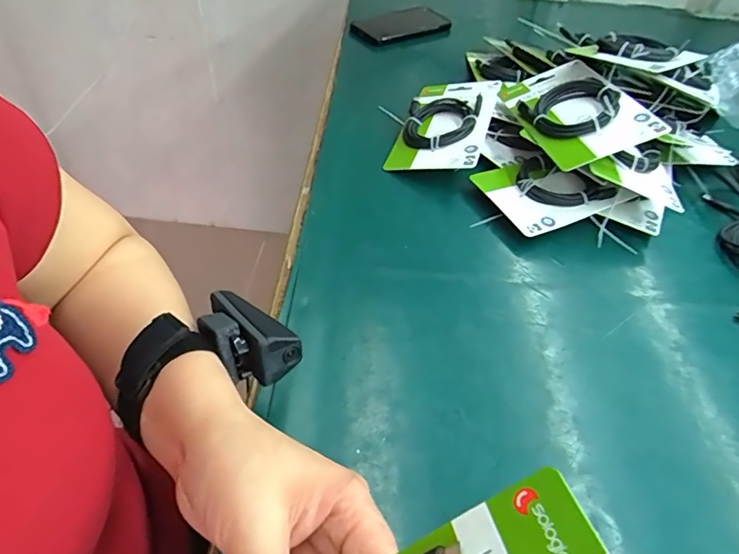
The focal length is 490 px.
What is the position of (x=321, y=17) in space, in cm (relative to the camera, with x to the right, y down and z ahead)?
(-10.0, -54.0, 102.0)

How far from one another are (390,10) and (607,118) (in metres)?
0.565

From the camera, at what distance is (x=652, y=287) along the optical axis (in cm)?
43.2

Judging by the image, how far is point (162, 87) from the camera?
1196 millimetres

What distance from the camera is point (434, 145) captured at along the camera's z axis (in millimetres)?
523

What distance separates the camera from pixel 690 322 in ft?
1.355

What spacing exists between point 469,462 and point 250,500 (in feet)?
0.565

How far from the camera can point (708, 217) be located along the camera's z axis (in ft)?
1.701

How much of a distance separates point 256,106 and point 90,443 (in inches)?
43.21

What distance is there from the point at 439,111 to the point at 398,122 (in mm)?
51

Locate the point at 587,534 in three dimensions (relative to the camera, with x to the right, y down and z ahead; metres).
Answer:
(0.069, 0.082, 0.155)

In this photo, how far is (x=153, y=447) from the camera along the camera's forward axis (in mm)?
254

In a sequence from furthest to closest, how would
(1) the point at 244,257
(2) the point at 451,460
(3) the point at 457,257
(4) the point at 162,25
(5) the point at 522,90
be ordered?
(1) the point at 244,257 → (4) the point at 162,25 → (5) the point at 522,90 → (3) the point at 457,257 → (2) the point at 451,460

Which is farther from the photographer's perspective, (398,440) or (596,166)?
(596,166)

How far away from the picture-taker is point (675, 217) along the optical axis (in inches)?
19.58

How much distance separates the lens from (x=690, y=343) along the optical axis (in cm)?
40.0

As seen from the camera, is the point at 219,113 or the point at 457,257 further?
the point at 219,113

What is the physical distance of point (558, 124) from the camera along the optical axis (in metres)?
0.493

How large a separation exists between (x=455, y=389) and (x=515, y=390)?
43mm

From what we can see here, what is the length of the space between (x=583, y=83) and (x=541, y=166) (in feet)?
0.298

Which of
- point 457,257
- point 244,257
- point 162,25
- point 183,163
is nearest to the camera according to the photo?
point 457,257

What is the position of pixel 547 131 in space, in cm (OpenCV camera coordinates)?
(17.9, -14.6, 49.1)

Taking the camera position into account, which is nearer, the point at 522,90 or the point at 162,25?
the point at 522,90
